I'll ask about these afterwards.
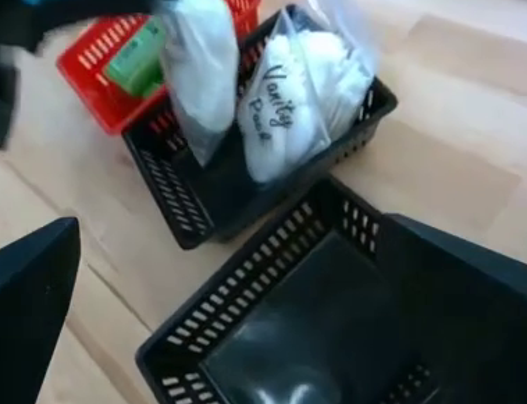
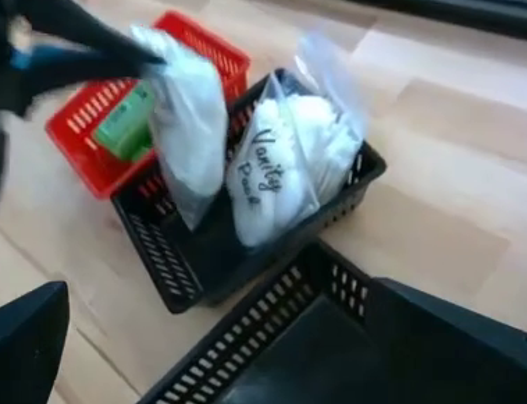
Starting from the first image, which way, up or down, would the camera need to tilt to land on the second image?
Up
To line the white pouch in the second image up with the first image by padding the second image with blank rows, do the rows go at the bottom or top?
Bottom
